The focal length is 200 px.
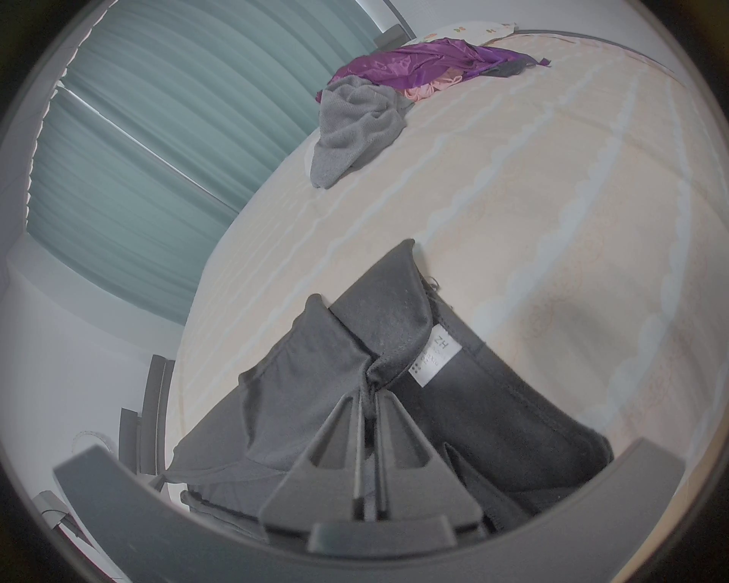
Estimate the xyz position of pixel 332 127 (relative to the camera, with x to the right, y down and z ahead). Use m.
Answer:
(-0.050, -0.255, 0.249)

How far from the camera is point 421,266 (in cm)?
13.7

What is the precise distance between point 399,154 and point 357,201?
0.280 ft

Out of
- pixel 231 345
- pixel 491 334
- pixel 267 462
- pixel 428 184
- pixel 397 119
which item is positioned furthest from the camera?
pixel 231 345

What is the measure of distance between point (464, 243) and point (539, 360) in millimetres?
85

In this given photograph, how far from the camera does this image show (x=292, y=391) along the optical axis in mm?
145

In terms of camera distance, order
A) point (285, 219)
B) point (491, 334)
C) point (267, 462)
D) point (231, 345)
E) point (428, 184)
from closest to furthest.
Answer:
point (491, 334), point (267, 462), point (428, 184), point (231, 345), point (285, 219)

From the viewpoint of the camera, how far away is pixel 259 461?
0.415ft

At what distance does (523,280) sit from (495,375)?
0.055m

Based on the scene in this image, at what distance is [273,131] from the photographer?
1.042 m

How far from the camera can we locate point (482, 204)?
126 mm

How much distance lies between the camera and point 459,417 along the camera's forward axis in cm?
8.1

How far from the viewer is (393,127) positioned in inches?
9.33

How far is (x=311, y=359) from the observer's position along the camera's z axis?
14.7 cm

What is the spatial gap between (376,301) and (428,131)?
244 mm

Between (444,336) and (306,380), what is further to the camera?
(306,380)

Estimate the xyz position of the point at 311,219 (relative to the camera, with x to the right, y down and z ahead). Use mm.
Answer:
(-80, -107, 279)

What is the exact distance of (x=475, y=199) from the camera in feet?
0.430

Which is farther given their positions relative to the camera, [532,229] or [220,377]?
[220,377]

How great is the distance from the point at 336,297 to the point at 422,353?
97mm

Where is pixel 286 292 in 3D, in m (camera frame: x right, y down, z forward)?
(-0.096, 0.002, 0.232)

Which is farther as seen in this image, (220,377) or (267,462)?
(220,377)
